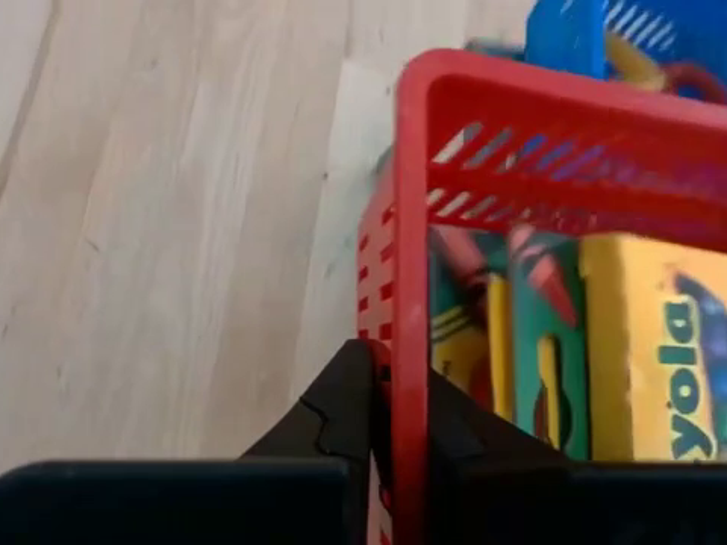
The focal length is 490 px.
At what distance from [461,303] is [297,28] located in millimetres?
306

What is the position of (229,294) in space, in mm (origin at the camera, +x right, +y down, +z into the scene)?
(-84, 14, 301)

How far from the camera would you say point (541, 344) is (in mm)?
105

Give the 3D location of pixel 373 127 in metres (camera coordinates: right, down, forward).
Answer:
(0.006, -0.105, 0.359)

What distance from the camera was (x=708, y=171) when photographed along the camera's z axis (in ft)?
0.392

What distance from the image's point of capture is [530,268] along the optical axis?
10.9cm

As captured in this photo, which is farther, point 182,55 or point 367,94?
point 367,94

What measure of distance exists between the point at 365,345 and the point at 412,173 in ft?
0.125

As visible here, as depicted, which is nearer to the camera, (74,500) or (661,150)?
(74,500)

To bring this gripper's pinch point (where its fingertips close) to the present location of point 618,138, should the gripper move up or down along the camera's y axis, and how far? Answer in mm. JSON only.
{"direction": "up", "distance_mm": 46}

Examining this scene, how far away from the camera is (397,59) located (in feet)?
1.243

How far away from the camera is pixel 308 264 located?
1.057 feet

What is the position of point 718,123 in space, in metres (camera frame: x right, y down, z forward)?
(0.069, -0.029, 0.101)

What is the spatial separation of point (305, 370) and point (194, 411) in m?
0.071

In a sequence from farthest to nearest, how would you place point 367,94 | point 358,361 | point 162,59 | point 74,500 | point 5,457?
point 367,94 > point 162,59 > point 5,457 > point 358,361 > point 74,500

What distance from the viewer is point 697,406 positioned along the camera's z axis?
10.2 centimetres

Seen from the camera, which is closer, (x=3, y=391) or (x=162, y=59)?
(x=3, y=391)

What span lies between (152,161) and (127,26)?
9.7cm

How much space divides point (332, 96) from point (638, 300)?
0.294 m

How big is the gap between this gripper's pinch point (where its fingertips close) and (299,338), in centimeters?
20.6

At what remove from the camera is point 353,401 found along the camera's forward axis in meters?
0.073

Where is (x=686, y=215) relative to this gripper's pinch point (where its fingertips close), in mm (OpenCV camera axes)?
(89, -35, 35)

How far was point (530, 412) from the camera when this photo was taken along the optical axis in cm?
10.2

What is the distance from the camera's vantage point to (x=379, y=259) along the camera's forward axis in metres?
0.099

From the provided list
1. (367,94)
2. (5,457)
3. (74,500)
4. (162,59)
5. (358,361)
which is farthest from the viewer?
(367,94)

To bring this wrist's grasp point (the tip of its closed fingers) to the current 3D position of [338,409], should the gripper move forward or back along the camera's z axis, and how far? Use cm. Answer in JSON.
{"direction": "back", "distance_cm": 3.9}

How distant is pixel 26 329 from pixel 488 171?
0.872 ft
